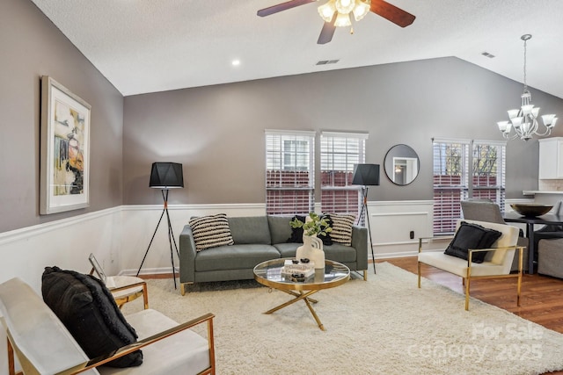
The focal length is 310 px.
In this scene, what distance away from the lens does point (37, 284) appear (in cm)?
221

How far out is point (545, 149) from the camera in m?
6.13

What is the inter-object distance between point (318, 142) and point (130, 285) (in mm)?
3564

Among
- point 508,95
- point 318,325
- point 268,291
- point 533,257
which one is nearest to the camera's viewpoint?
point 318,325

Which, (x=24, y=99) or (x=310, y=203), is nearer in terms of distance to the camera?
(x=24, y=99)

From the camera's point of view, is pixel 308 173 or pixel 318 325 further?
pixel 308 173

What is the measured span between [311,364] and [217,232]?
218 centimetres

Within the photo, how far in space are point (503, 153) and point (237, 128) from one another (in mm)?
5146

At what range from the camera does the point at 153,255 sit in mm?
4453

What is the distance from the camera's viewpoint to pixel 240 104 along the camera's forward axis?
4711 millimetres

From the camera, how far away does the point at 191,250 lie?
3.50 m

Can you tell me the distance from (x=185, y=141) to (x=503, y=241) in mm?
4177

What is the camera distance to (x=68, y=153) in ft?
8.67

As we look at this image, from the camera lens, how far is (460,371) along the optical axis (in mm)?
2092

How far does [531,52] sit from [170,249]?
6282mm

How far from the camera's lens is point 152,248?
14.6 ft

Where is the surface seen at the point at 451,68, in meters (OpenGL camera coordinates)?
(3.09, 2.17, -5.62)

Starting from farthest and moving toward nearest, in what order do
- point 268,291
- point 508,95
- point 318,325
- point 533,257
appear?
point 508,95 > point 533,257 > point 268,291 > point 318,325

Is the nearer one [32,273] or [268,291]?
[32,273]

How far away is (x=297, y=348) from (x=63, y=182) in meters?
2.33

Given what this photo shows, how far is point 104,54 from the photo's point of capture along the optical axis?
306cm

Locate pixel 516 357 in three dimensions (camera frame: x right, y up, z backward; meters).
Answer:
(1.71, -1.24, -2.24)

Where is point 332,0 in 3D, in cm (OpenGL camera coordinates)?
(36, 130, -215)
